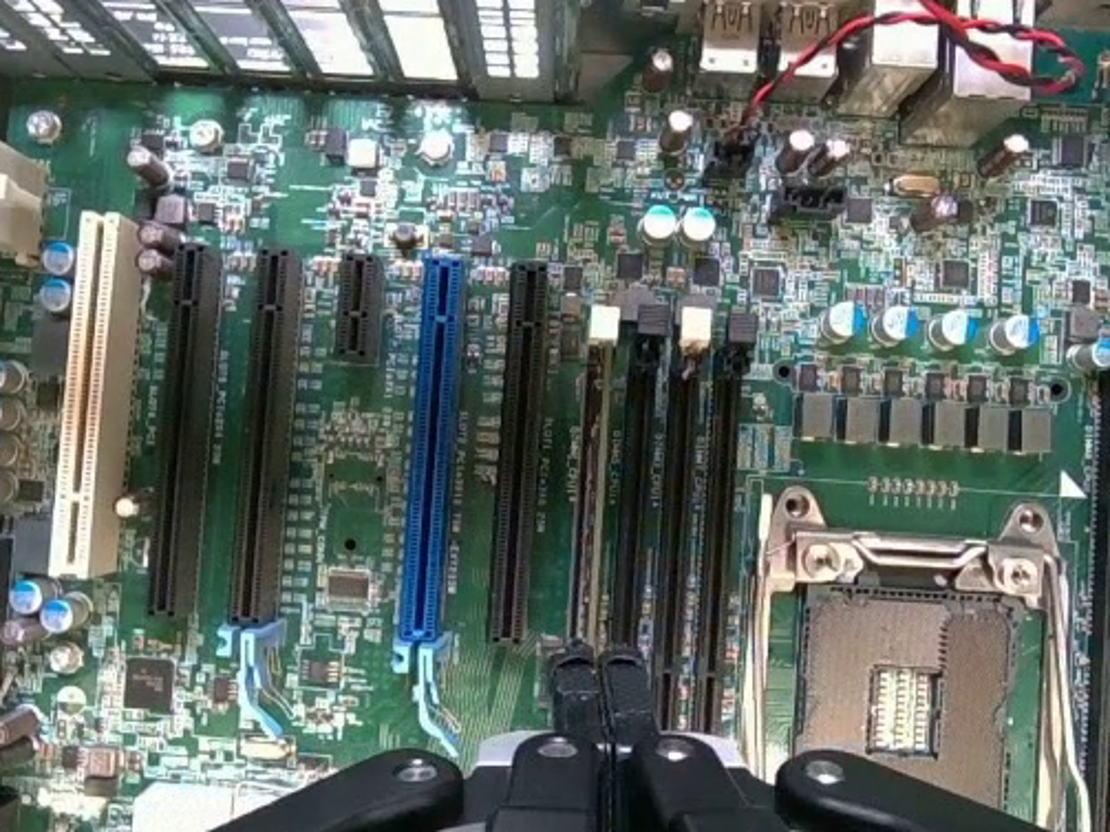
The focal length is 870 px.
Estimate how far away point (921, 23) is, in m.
0.185
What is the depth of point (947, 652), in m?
0.205
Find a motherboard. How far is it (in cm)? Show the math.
Position in the image: (495, 382)
Endpoints: (1, 497), (1101, 446)
Apparent size = √((1101 - 1)² + (497 - 446)²) = 1101 px
Physical size ≈ 26.9 cm
Depth = focal length × physical size / apparent size = 870 × 26.9 / 1101 = 21.3 cm
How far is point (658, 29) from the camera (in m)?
0.209
